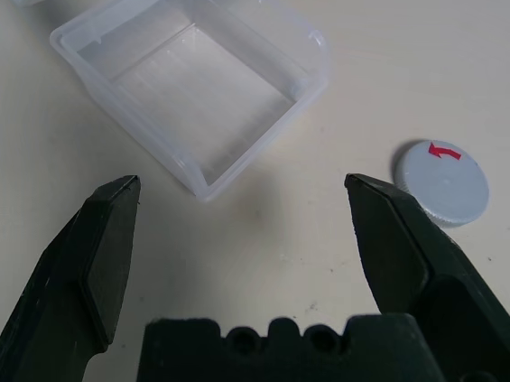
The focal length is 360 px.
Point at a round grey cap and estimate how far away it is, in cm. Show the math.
Pixel: (446, 181)
Edges: (410, 147), (479, 215)
Size in pixels = √((479 − 410)² + (215 − 147)²) = 97 px
Real size ≈ 5.0 cm
Distance = focal length × real size / size in pixels = 360 × 5.0 / 97 = 18.6 cm
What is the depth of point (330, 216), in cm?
18.7
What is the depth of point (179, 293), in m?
0.17
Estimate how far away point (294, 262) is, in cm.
17.5
